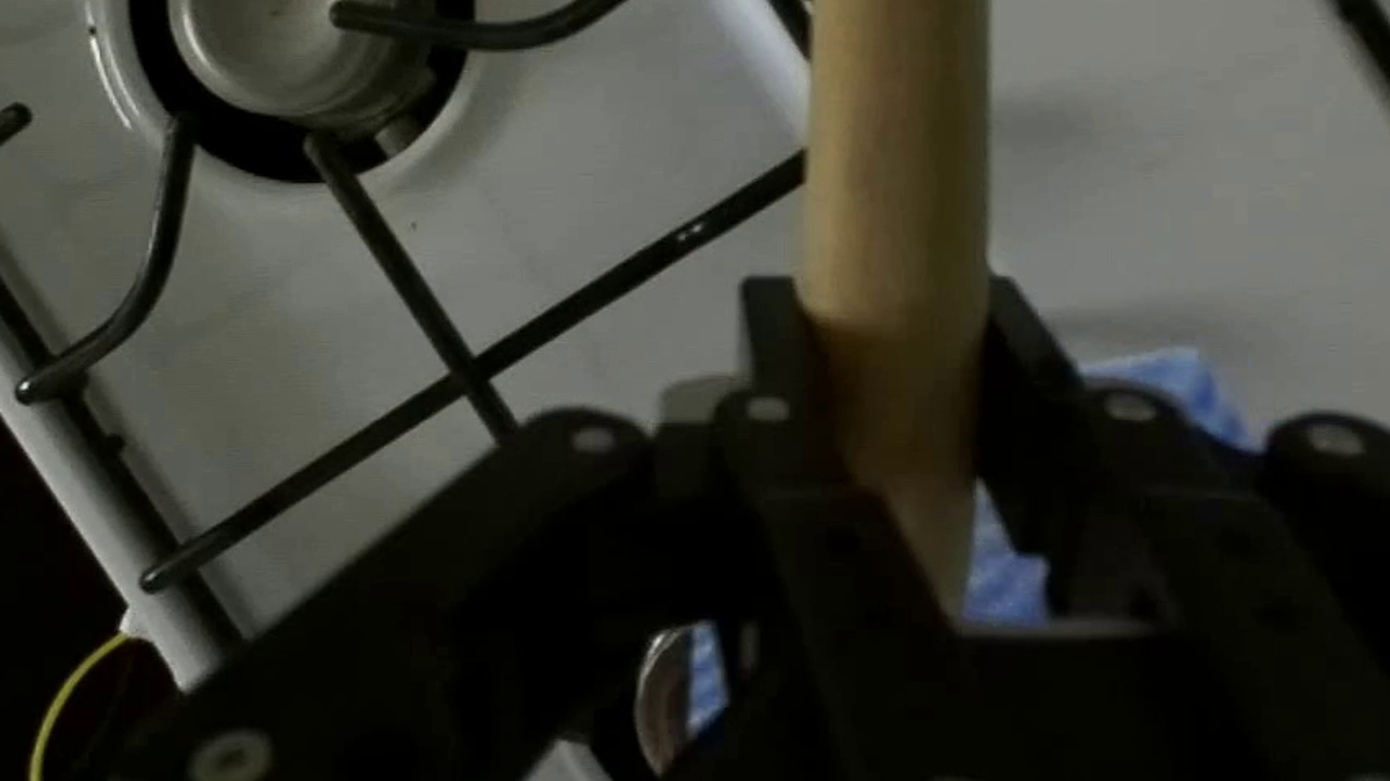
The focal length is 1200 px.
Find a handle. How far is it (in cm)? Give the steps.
Position in the image: (896, 131)
Opposite edges: (810, 123), (987, 124)
Span in the image = √((987 - 810)² + (124 - 123)²) = 177 px
Real span ≈ 2.2 cm
Depth = focal length · real span / span in the image = 1200 · 2.2 / 177 = 14.9 cm
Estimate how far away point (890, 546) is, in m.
0.097
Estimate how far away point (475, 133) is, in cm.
33.4
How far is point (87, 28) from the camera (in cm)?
34.3
